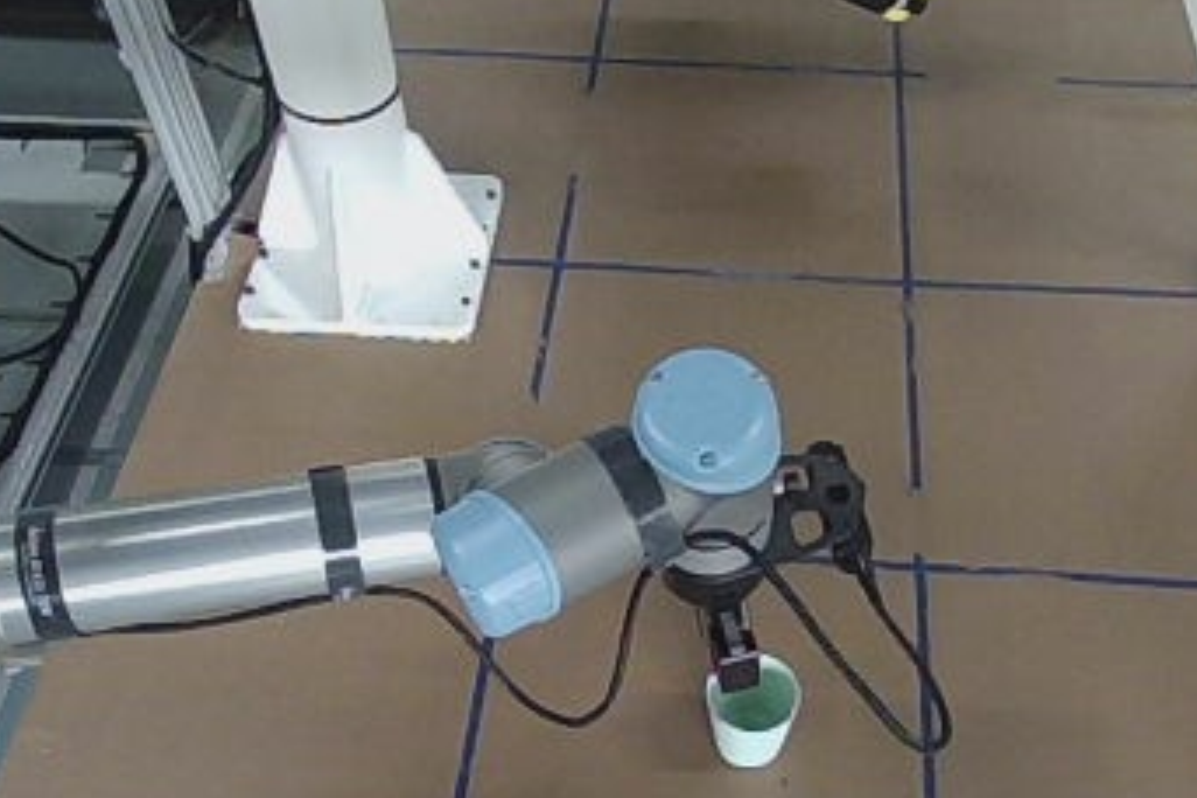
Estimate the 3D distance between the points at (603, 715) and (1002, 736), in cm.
35.1
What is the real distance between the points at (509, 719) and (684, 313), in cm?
54.0
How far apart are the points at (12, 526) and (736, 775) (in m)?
0.606
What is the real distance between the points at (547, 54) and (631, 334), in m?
0.540
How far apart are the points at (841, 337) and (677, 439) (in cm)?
80.2
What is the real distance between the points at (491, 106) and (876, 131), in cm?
48.9
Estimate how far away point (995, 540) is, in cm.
125.9
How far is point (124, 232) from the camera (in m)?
2.599
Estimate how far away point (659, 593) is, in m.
1.221
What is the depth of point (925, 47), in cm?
173.4
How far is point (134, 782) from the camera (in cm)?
110.7
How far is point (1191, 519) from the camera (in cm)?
127.3
